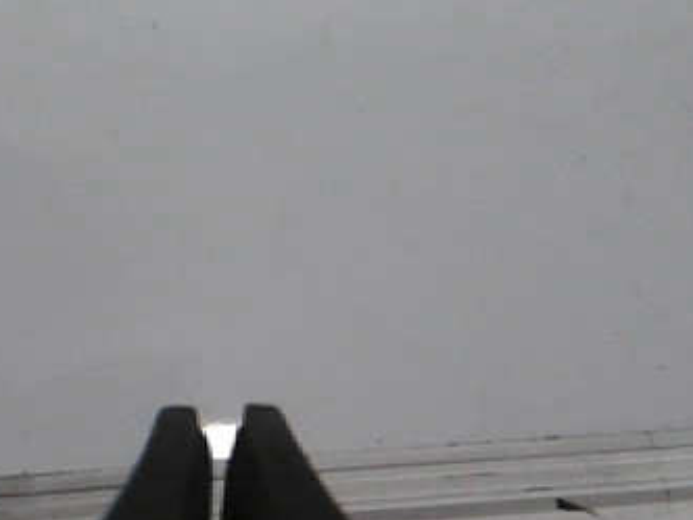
What's the distance from my viewpoint to the point at (15, 397)?
A. 16.8 centimeters
B. 24.7 centimeters
C. 11.5 centimeters
D. 7.8 centimeters
A.

distance from camera to the point at (673, 157)?
A. 84.9 centimeters
B. 174.9 centimeters
C. 20.0 centimeters
D. 41.2 centimeters
C.

Tell me the distance from the viewpoint to the point at (247, 97).
A. 18.3 centimeters
B. 31.1 centimeters
A.

What distance is the point at (453, 410) from the camera at?
A. 18.4 centimeters
B. 11.3 centimeters
A.

If I'm looking through this camera, how far away is the point at (428, 291)?
A. 36.1 centimeters
B. 18.8 centimeters
B.

